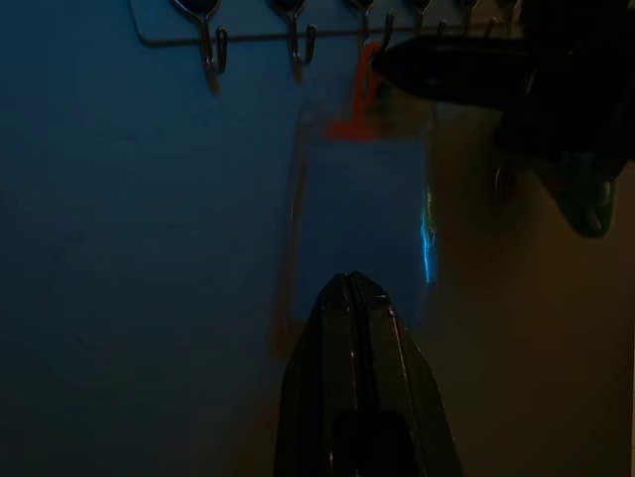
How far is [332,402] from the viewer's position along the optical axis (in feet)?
0.225

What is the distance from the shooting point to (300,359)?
0.082 metres

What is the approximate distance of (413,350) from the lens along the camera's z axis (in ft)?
0.253

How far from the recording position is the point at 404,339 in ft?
0.257

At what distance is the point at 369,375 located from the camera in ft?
0.234

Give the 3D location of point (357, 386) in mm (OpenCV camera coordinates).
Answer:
(7, 26, 71)

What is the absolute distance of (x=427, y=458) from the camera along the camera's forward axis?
6.2 centimetres

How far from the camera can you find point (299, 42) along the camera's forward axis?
167mm

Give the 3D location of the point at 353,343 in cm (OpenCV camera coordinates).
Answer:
(0.7, 2.0, 7.8)

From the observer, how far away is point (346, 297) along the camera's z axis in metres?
0.089

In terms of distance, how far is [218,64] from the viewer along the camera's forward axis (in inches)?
5.81

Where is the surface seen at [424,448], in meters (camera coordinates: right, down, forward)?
(0.017, 0.033, 0.063)
